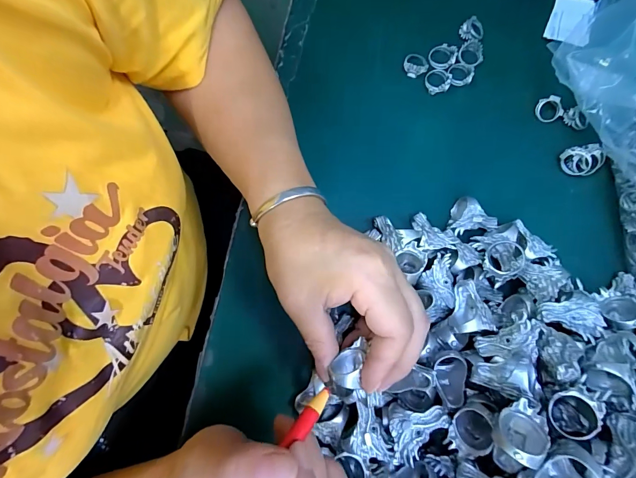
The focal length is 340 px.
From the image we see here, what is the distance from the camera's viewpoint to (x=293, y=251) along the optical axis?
195mm

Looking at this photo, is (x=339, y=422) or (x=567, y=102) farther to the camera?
(x=567, y=102)

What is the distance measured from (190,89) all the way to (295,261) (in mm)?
149

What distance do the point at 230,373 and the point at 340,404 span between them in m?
0.084

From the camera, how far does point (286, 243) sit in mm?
199

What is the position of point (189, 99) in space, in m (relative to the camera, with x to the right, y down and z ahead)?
(-0.092, -0.100, 0.245)

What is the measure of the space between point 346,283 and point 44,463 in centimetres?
18.3

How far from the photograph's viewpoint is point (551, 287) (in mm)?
233

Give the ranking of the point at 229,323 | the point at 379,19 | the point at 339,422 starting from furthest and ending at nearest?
the point at 379,19 → the point at 229,323 → the point at 339,422

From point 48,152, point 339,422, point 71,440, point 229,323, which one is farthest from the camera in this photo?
point 229,323

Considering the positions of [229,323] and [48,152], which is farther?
[229,323]

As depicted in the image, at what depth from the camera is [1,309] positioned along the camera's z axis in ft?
0.521

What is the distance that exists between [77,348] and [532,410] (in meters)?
0.252

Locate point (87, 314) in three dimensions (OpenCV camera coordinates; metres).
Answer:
(-0.128, 0.042, 0.193)

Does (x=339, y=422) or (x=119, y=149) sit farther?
(x=339, y=422)

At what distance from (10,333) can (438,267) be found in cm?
24.6

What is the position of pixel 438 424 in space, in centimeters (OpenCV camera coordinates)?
(7.4, 11.4, 21.1)

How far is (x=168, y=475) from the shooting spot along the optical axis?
0.208 m

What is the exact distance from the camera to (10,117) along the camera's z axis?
12.9 centimetres

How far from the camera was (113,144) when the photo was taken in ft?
0.555

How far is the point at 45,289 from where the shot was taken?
0.175 metres

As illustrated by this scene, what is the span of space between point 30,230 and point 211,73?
149 mm

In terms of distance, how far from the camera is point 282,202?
0.210 m
